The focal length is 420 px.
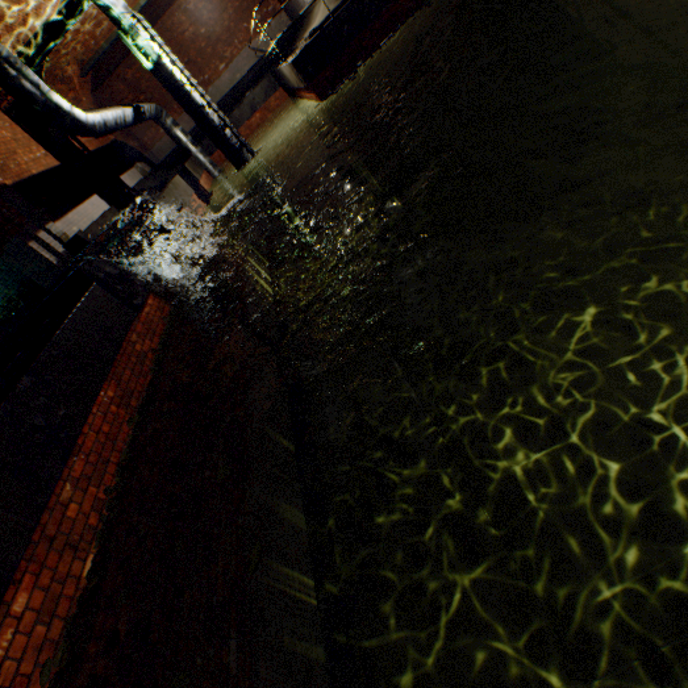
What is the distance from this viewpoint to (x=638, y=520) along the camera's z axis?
473 cm

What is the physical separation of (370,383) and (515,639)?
5.28m

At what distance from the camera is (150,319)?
22.1 feet

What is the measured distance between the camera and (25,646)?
268 centimetres

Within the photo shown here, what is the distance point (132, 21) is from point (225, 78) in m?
10.3

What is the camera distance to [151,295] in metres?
7.30

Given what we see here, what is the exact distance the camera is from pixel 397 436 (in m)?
7.49

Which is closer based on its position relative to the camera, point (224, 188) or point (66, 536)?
point (66, 536)

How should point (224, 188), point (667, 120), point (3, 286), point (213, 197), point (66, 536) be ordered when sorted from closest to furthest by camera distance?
point (66, 536) → point (667, 120) → point (3, 286) → point (213, 197) → point (224, 188)

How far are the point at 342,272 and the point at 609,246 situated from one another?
25.7 feet

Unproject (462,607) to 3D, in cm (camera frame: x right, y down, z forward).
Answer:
(144, 322, 495)

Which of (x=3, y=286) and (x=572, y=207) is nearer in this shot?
(x=572, y=207)

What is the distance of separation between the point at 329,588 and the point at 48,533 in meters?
3.55

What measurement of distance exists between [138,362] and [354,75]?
958cm

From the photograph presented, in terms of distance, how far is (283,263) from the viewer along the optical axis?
1653cm

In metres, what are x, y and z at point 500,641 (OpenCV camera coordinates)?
(1.75, 3.33, 4.51)

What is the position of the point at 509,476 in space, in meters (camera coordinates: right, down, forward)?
(2.37, 1.91, 5.91)

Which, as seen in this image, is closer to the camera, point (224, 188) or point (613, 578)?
point (613, 578)

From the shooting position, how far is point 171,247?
31.1ft

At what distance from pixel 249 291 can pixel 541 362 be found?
8.08 m

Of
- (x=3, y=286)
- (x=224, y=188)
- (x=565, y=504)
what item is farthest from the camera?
(x=224, y=188)

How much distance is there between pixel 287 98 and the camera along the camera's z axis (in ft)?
67.4

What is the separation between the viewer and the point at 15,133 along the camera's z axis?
11999 millimetres
